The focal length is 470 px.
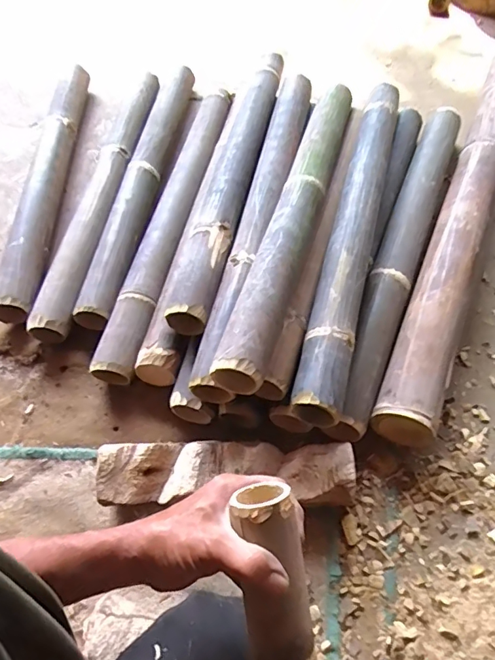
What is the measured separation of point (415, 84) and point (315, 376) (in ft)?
2.768

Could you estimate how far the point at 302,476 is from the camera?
0.554 m

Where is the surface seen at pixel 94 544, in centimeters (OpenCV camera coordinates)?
(-11.8, 16.6, 36.4)

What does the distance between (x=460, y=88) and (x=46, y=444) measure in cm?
109.1

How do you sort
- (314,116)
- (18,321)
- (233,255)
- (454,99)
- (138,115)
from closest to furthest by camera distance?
1. (233,255)
2. (18,321)
3. (314,116)
4. (138,115)
5. (454,99)

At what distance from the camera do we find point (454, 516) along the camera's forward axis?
1.826ft

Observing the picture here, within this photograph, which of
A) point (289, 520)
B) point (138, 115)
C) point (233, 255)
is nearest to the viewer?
point (289, 520)

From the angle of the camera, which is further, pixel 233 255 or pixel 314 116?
pixel 314 116

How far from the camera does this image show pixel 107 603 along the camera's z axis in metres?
0.483

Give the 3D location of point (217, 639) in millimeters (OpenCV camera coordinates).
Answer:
(-28, 289, 439)

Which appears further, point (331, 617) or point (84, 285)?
point (84, 285)

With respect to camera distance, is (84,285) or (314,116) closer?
(84,285)

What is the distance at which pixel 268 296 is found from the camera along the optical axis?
0.551 meters

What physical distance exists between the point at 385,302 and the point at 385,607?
374 millimetres

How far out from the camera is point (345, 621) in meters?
0.503

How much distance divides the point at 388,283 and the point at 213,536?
44.0 centimetres

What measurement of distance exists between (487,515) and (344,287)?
1.045 feet

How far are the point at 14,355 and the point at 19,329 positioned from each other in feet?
0.142

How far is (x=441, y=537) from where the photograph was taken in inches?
21.49

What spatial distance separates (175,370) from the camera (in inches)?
25.12

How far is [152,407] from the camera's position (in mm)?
651

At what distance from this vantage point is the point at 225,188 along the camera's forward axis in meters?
0.722

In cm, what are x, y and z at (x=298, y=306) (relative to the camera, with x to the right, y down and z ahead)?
(6.6, -3.1, 61.3)
